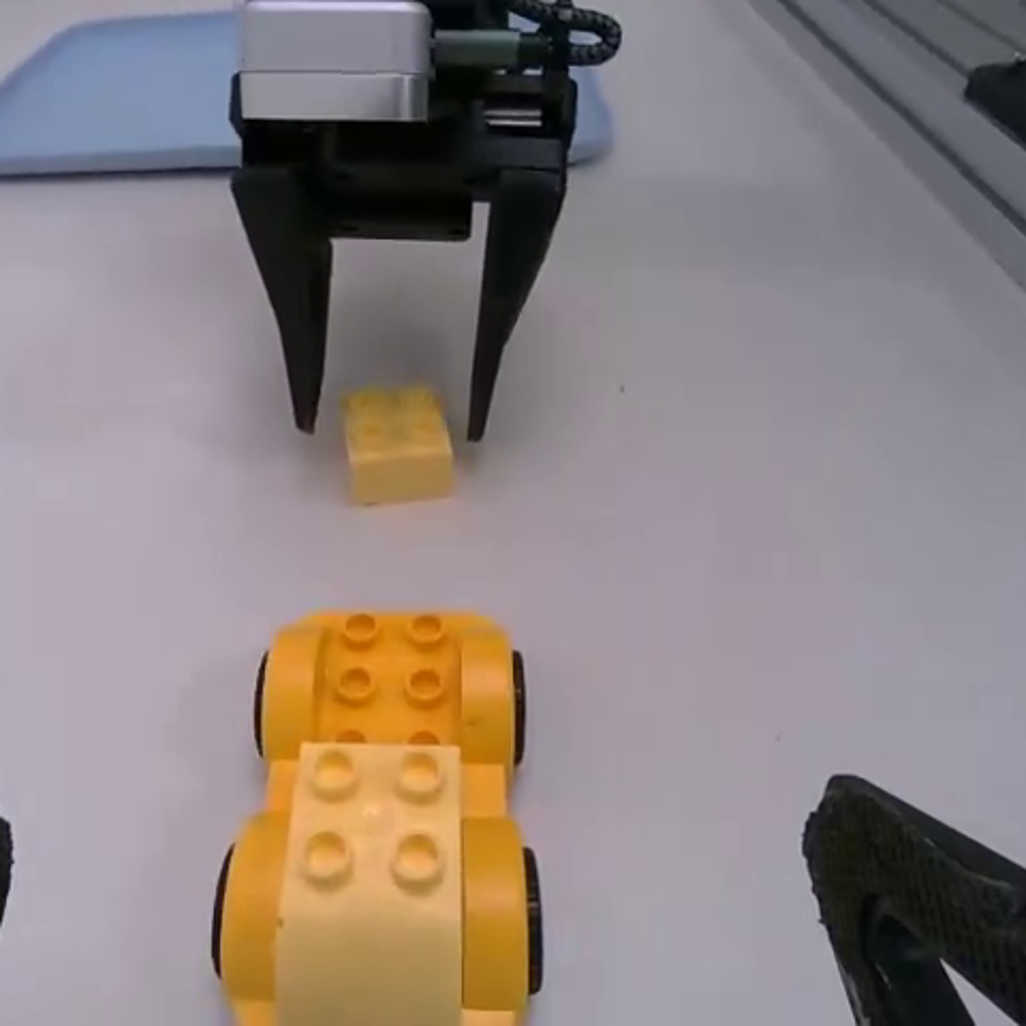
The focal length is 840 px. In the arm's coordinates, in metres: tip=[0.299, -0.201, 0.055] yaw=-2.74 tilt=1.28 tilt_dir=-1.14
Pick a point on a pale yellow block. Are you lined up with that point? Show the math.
Pale yellow block: at (372, 877)
Going straight down, the gripper lands at: (437, 1001)
Gap right in the image ≈ -0.010 m
Gap up in the image ≈ 0.017 m
Image right, in the arm's axes = (cos(yaw), sin(yaw)) = (cos(-2.74), sin(-2.74)) = (-0.920, -0.391)
Image up, in the arm's axes = (-sin(yaw), cos(yaw)) = (0.391, -0.920)
Move = gap right × image right + gap up × image up = -0.010 × (-0.920, -0.391) + 0.017 × (0.391, -0.920) = (0.016, -0.012) m
Goal = tip + move = (0.299, -0.201) + (0.016, -0.012) = (0.315, -0.213) m
Length of the move = √(0.016² + (-0.012)²) = 0.02000 m
Lined up (within 0.02 m)? 0.02000 ≥ 0.02, so no
